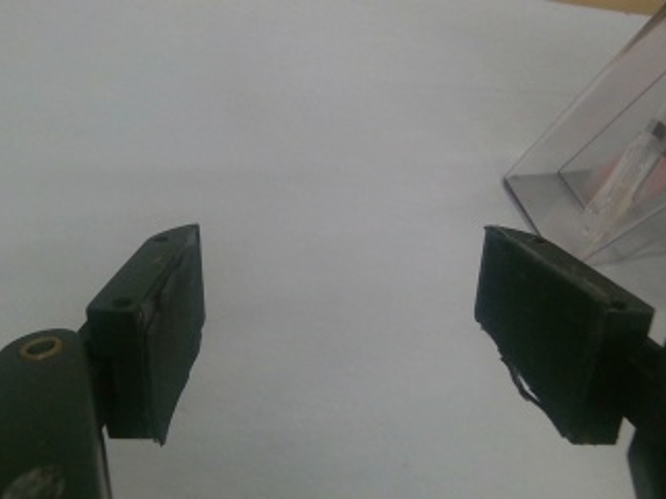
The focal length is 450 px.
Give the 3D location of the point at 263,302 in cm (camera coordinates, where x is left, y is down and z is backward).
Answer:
(2.5, 1.9, -16.2)

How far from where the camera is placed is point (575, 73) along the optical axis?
0.35 meters

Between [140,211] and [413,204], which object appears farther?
[413,204]

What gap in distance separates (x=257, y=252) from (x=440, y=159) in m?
0.12

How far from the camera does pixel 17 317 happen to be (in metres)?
0.13

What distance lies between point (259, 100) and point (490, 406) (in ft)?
0.56

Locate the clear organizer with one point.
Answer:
[635, 156]

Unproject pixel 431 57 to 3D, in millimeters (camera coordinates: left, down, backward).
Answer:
(-63, -125, -297)

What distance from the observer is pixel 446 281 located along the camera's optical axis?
0.20 metres

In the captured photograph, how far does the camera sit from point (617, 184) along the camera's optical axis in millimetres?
209

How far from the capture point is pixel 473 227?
0.22 metres

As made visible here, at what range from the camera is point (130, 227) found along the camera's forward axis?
0.16 meters

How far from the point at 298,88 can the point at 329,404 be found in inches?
6.38

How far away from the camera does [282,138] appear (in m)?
0.21

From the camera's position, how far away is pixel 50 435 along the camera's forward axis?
0.158 feet

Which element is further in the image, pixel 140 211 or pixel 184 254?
pixel 140 211

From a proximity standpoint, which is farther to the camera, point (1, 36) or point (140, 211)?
point (1, 36)

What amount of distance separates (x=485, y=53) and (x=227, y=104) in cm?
20.4
